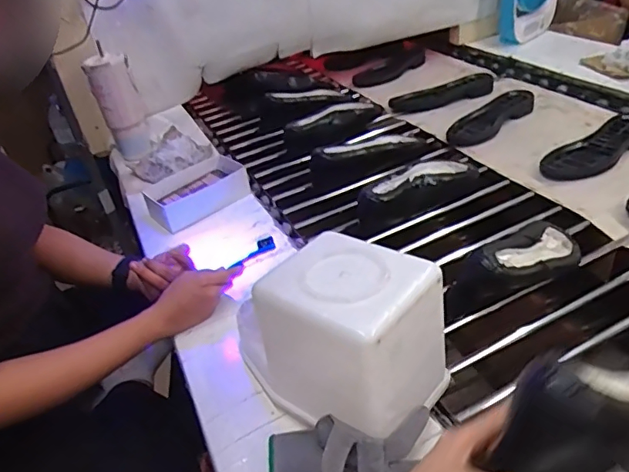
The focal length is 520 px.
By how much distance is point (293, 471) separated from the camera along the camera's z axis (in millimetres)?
516

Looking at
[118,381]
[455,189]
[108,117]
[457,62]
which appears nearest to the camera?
[118,381]

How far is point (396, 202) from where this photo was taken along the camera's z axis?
0.894 meters

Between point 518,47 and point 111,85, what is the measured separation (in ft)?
3.623

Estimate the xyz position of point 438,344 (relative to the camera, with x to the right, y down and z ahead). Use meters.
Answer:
(0.126, 0.111, 0.535)

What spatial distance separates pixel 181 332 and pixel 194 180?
0.404 metres

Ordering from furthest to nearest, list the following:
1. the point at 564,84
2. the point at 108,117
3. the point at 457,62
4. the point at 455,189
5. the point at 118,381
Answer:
the point at 457,62, the point at 564,84, the point at 108,117, the point at 455,189, the point at 118,381

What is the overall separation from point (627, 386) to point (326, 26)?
1194mm

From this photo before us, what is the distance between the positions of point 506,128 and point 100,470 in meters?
1.029

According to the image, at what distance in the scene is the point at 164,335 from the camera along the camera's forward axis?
0.698 metres

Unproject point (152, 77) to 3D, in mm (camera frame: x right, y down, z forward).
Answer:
(-373, -364, 1167)

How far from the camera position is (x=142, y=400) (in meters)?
0.874

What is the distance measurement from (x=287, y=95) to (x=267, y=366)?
2.861ft

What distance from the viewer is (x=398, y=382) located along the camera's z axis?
49.0 centimetres

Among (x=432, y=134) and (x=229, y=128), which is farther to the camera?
(x=229, y=128)

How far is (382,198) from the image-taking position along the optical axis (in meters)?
0.872

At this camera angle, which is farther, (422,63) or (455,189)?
(422,63)

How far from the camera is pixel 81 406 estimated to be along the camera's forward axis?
0.792m

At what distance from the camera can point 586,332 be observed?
2.264ft

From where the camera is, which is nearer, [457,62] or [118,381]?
[118,381]

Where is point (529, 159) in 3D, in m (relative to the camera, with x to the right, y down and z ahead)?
(0.417, -0.149, 1.027)

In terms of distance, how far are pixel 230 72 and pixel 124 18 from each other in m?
0.320

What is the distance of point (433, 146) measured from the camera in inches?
44.15
